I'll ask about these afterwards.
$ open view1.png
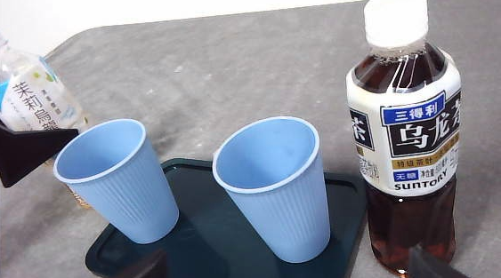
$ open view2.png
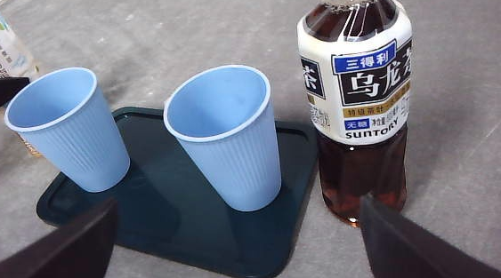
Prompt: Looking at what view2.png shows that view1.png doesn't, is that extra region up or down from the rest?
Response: down

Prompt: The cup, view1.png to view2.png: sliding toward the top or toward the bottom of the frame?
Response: toward the top

